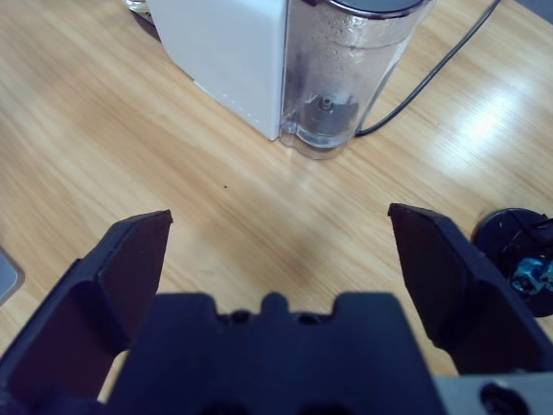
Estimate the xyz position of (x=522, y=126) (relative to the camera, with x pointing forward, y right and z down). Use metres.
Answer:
(0.345, 0.294, -0.096)

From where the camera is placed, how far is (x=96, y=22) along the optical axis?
1.244 ft

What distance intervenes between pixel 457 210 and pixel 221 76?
0.927 ft

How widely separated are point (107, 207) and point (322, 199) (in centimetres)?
22.3

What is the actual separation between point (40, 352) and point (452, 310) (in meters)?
0.101

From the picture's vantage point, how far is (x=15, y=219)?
28.4cm

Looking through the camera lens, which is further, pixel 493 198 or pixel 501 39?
pixel 501 39

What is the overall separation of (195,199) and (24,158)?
0.197 metres

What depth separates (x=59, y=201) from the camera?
0.293m

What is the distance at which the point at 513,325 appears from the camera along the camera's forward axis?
0.063 meters

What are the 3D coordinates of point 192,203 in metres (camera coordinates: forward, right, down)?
(0.297, -0.088, -0.004)

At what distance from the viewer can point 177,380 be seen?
0.043 meters

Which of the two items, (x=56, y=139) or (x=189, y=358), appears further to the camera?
(x=56, y=139)

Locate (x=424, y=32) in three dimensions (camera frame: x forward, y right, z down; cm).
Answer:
(39.0, 19.5, -23.1)

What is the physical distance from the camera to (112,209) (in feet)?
0.957

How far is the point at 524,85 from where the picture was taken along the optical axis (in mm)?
366

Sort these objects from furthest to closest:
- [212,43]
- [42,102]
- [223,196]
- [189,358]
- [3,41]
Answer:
[3,41] > [42,102] > [223,196] > [212,43] > [189,358]

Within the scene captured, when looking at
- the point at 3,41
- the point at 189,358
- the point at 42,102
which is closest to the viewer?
the point at 189,358

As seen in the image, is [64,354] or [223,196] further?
[223,196]

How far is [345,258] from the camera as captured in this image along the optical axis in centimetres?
28.3

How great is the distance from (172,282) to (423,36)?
0.432 metres

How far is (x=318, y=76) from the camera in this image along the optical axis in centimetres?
21.7

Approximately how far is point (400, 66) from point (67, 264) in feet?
1.434
